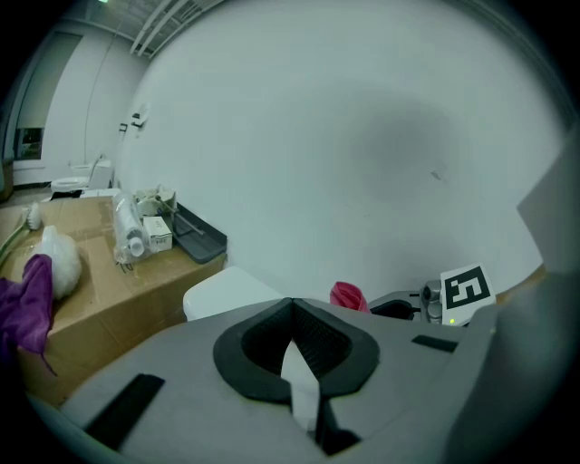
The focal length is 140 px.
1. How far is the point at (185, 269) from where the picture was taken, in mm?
269 mm
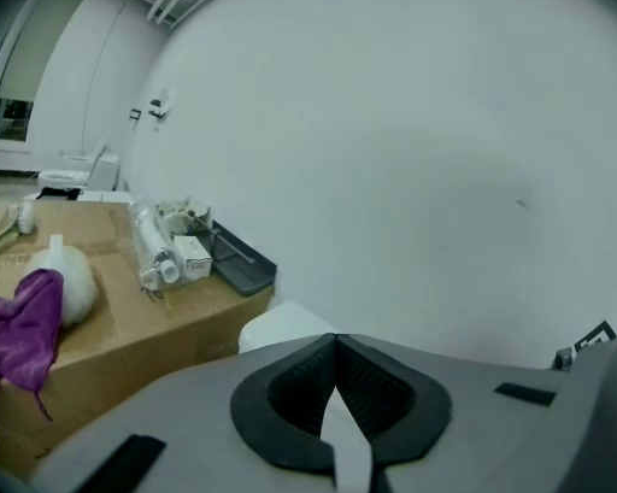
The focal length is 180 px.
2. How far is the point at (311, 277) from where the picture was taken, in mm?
402 mm
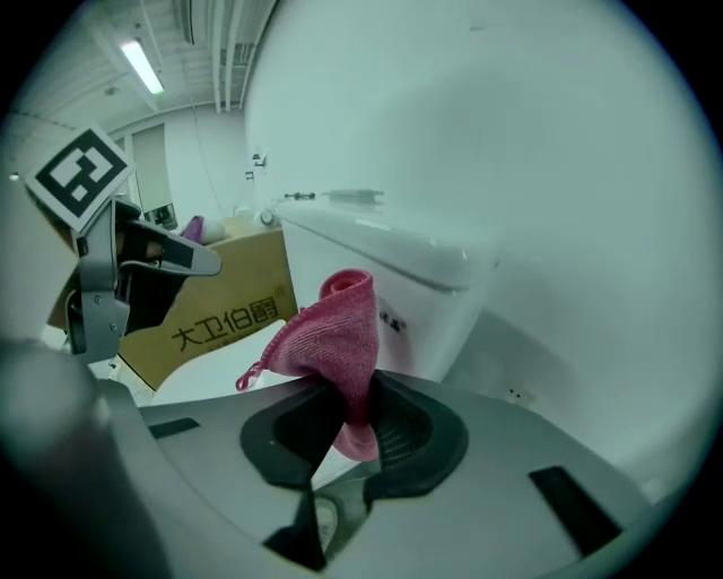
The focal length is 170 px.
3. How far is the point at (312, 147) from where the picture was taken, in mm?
532 mm
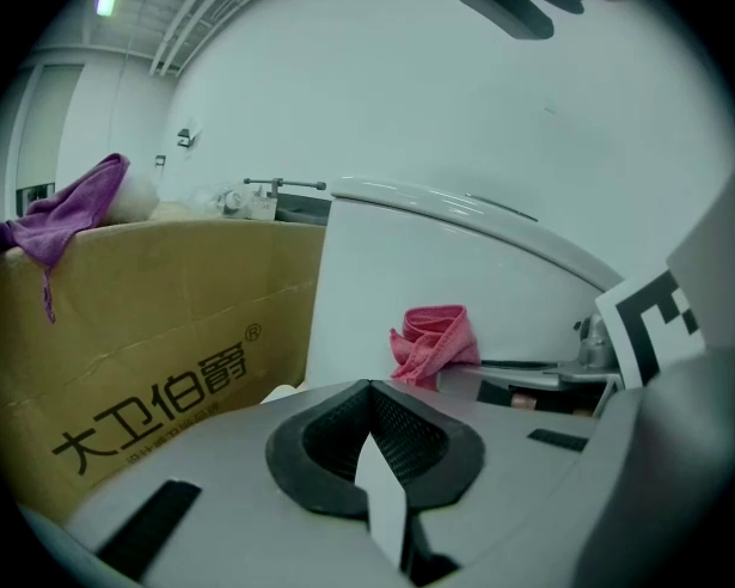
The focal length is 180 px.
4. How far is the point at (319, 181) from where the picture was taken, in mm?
412 mm
